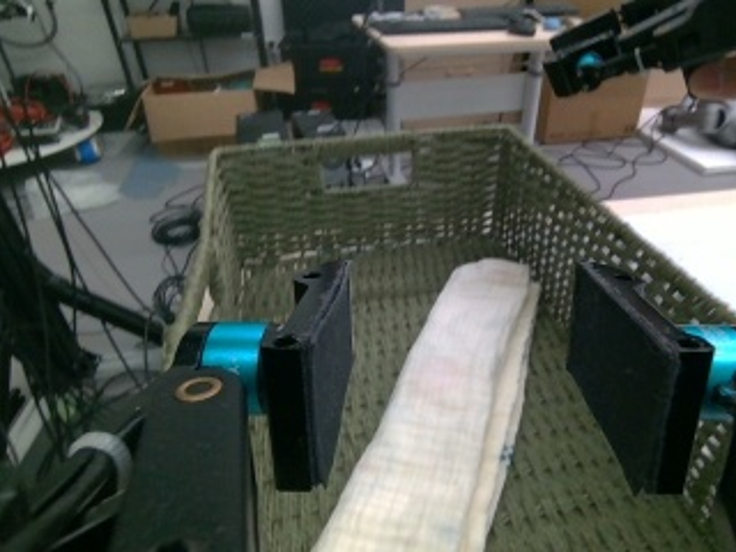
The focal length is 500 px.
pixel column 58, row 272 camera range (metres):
1.75
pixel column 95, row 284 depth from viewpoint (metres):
1.68
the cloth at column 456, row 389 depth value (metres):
0.31
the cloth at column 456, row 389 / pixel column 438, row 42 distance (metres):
1.37
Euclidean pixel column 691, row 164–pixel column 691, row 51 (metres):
2.39
